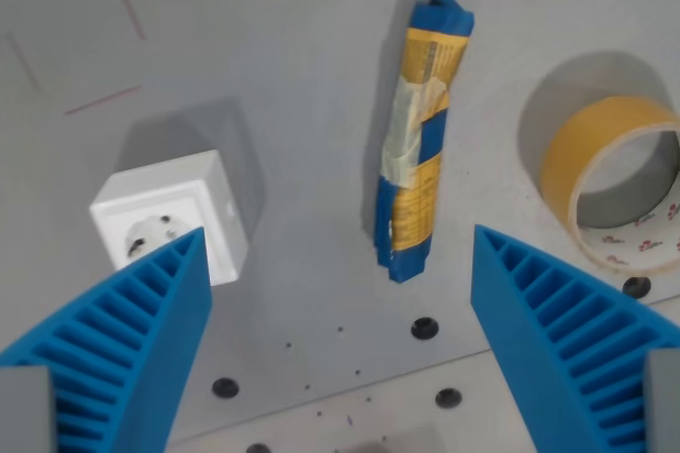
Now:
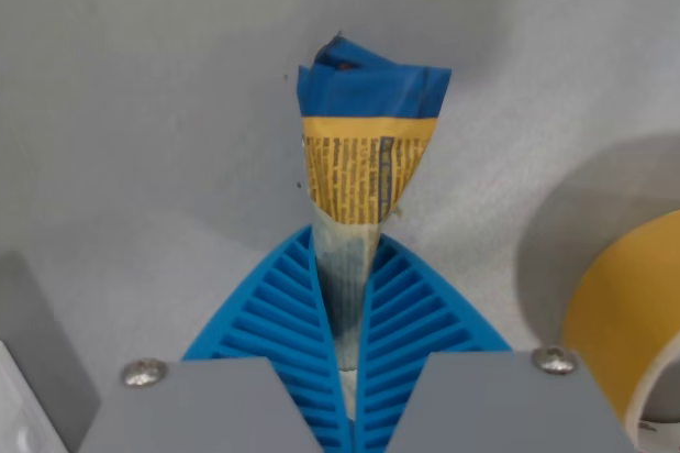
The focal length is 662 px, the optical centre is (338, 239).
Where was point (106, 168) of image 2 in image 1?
[295, 52]
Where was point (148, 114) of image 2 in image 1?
[323, 22]
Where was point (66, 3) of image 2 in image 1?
out of view
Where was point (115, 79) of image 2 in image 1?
[309, 1]
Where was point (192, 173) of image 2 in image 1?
[342, 58]
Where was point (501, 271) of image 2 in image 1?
[509, 128]
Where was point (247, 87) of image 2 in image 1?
[380, 10]
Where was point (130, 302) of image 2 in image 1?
[295, 135]
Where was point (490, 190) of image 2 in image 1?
[508, 78]
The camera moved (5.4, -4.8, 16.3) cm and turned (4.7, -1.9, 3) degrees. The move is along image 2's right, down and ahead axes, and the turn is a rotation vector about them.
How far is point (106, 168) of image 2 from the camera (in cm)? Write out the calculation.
Match in image 1: (295, 52)
Lens distortion: small
Without the rotation = (295, 52) rotated by (-4.7, 1.9, -3) degrees = (310, 112)
Parallax in x = 310 − 106 = 204 px
Pixels from centre = 310 − 338 = -28 px
Depth = (focal length × move right − pixels from centre × move ahead) ÷ parallax = (662 × 5.4 − (-28) × 16.3) ÷ 204 = (3574.8 − (-456.4)) ÷ 204 = 4031.2 ÷ 204 = 19.8 cm
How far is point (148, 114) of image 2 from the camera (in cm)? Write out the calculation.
Match in image 1: (323, 22)
Lens distortion: small
Without the rotation = (323, 22) rotated by (-4.7, 1.9, -3) degrees = (335, 81)
Parallax in x = 335 − 148 = 187 px
Pixels from centre = 335 − 338 = -3 px
Depth = (focal length × move right − pixels from centre × move ahead) ÷ parallax = (662 × 5.4 − (-3) × 16.3) ÷ 187 = (3574.8 − (-48.9)) ÷ 187 = 3623.7 ÷ 187 = 19.4 cm
